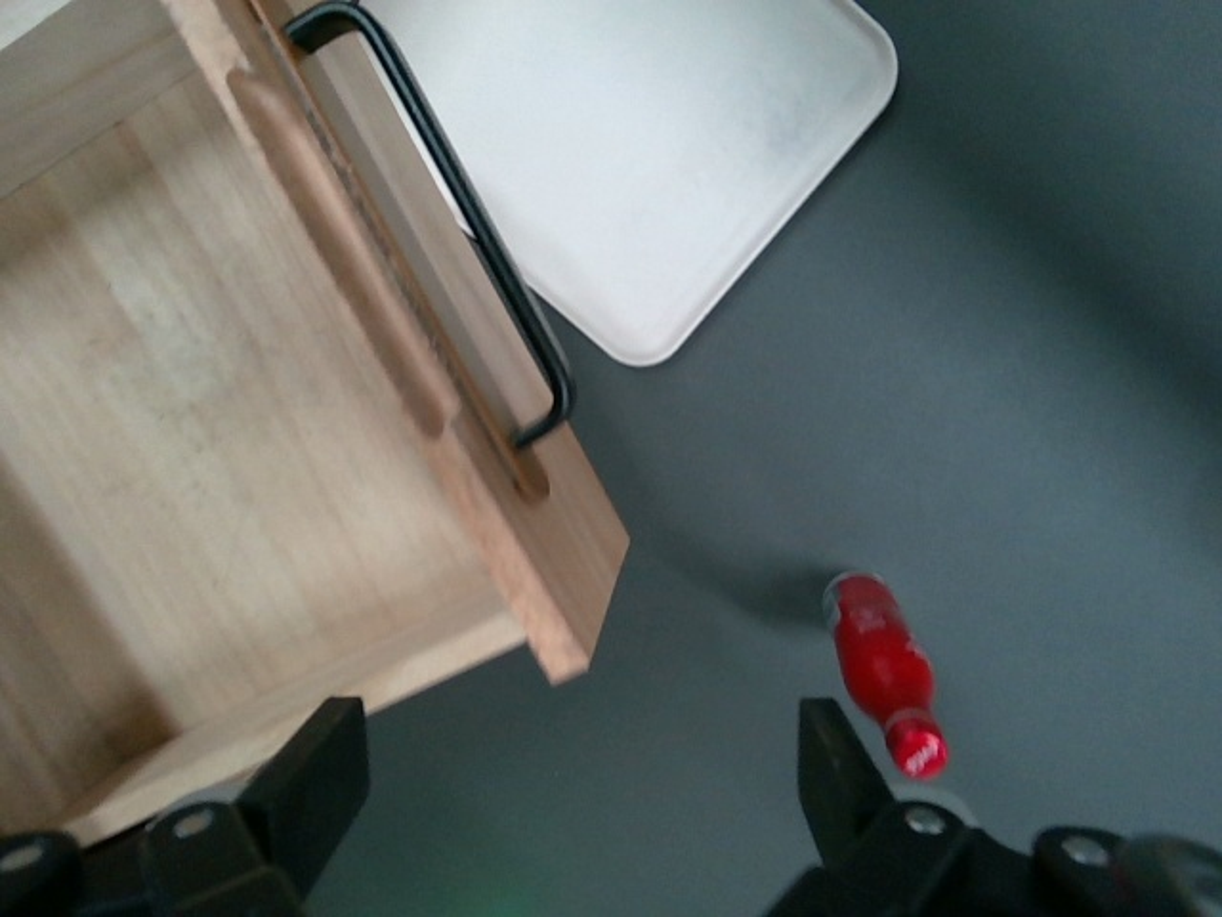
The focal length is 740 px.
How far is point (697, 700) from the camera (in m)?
0.588
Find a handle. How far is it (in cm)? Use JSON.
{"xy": [484, 234], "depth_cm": 24.0}
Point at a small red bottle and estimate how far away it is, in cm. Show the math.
Location: (883, 673)
Edge pixels: (850, 694), (927, 656)
Size in pixels = √((927 - 850)² + (694 - 656)²) = 86 px
Real size ≈ 5.2 cm
Depth = focal length · real size / size in pixels = 740 · 5.2 / 86 = 44.7 cm
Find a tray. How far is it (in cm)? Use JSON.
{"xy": [650, 155], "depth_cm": 49.5}
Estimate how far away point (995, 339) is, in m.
0.495
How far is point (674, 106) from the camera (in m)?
0.486
